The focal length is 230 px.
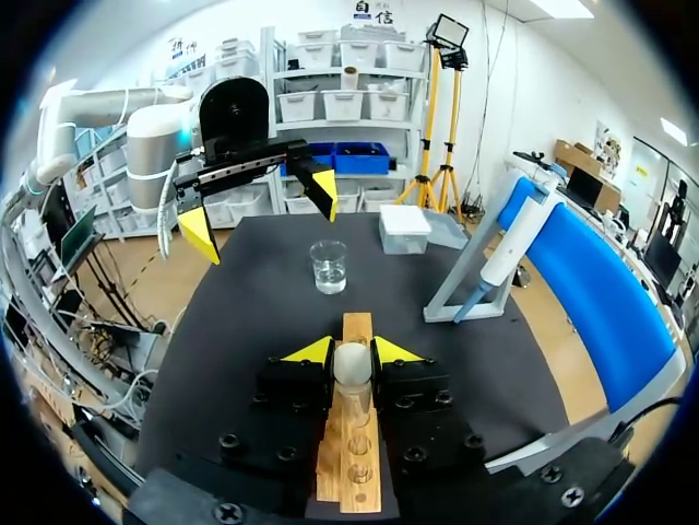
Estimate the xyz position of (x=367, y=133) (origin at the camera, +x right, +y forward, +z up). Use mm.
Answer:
(128, 2013, 1177)

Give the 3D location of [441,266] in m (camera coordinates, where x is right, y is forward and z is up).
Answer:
(0.198, 0.495, -0.024)

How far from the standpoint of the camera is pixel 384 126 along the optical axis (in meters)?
1.503

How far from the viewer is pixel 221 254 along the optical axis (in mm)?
525

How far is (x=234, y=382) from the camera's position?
0.276m

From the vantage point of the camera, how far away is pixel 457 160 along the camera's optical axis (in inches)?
83.62

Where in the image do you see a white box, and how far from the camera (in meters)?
(407, 228), 0.499 meters

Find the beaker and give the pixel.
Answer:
[328, 266]

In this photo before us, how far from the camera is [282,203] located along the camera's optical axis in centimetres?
187.1

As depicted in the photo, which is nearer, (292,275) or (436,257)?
(292,275)

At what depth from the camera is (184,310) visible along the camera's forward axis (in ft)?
4.152

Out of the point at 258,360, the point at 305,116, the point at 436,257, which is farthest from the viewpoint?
the point at 305,116

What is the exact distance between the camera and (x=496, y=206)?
246 millimetres

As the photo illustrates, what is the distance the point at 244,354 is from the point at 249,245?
0.320 m

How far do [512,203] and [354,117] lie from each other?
60.09 inches

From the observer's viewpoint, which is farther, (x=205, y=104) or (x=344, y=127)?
(x=344, y=127)

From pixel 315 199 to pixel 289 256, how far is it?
364 millimetres

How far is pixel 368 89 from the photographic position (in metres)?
1.347

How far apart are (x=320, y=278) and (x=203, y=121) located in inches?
12.58
